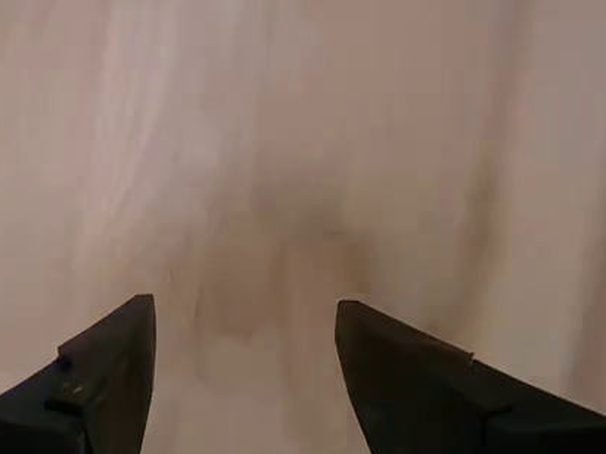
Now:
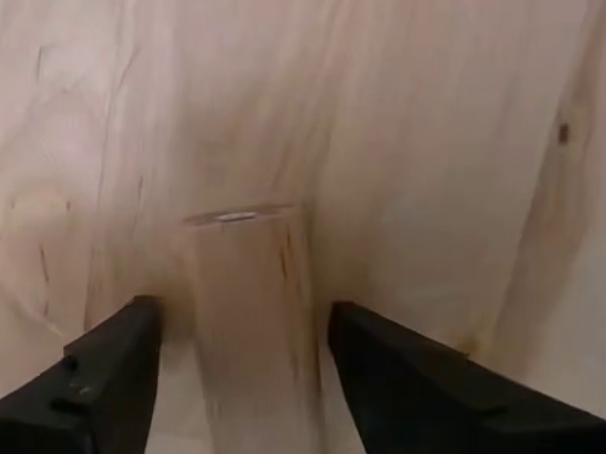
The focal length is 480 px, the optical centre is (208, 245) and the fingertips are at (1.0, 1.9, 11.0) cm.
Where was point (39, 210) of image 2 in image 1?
[169, 241]
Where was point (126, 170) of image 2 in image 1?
[221, 218]
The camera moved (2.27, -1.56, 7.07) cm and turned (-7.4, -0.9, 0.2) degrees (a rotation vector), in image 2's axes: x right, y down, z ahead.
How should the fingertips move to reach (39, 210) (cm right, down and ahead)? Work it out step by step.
Same point in image 1: (169, 241)
Lens distortion: small
Corrected for the turn = (169, 241) rotated by (7.4, 0.9, -0.2) degrees = (176, 179)
Shift in x = 176 − 39 = 137 px
Pixels from centre = 176 − 208 = -32 px
Depth = (focal length × move right − pixels from centre × move ahead) ÷ shift = (480 × 2.27 − (-32) × 7.07) ÷ 137 = (1089.6 − (-226.24)) ÷ 137 = 1315.84 ÷ 137 = 9.6 cm
Right of the camera = (x − centre x) × depth ÷ focal length = (39 − 208) × 9.6 ÷ 480 = -3.4 cm
Down from the camera = (y − centre y) × depth ÷ focal length = (210 − 245) × 9.6 ÷ 480 = -0.7 cm
From the fingertips = (right, down, depth) − fingertips = (-3.4, -0.7, 9.6) − (1.0, 1.9, 11.0) = (-4.4, -2.6, -1.4) cm
If I closed now, would that point be between the fingertips? no
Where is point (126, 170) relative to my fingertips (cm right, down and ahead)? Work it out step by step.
Same point in image 1: (221, 218)
Lens distortion: small
Corrected for the turn = (221, 218) rotated by (7.4, 0.9, -0.2) degrees = (229, 155)
Shift in x = 229 − 126 = 103 px
Pixels from centre = 229 − 208 = 21 px
Depth = (focal length × move right − pixels from centre × move ahead) ÷ shift = (480 × 2.27 − 21 × 7.07) ÷ 103 = (1089.6 − 148.47) ÷ 103 = 941.13 ÷ 103 = 9.1 cm
Right of the camera = (x − centre x) × depth ÷ focal length = (126 − 208) × 9.1 ÷ 480 = -1.6 cm
Down from the camera = (y − centre y) × depth ÷ focal length = (170 − 245) × 9.1 ÷ 480 = -1.4 cm
From the fingertips = (right, down, depth) − fingertips = (-1.6, -1.4, 9.1) − (1.0, 1.9, 11.0) = (-2.6, -3.3, -1.9) cm
If I closed now, would that point be between the fingertips? no
